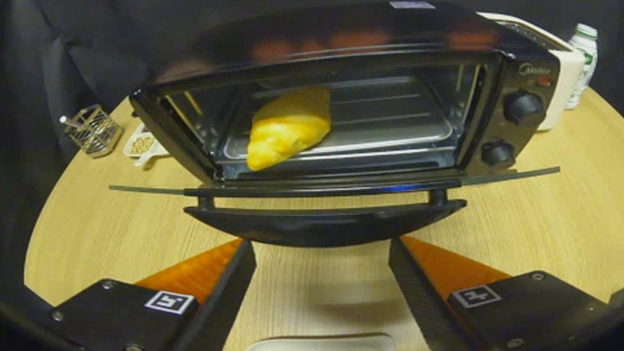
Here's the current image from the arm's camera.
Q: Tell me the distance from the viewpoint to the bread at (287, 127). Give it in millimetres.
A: Approximately 276 mm
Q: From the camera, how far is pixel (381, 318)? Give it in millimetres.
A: Approximately 235 mm
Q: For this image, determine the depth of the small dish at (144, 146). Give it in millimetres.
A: Approximately 488 mm
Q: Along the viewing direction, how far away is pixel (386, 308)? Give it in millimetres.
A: Approximately 242 mm
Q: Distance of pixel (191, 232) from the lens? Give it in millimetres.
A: Approximately 343 mm
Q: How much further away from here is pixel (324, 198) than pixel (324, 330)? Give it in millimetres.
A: Approximately 112 mm
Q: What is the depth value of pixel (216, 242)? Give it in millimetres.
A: Approximately 327 mm
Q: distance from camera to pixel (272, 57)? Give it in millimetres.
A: Approximately 204 mm
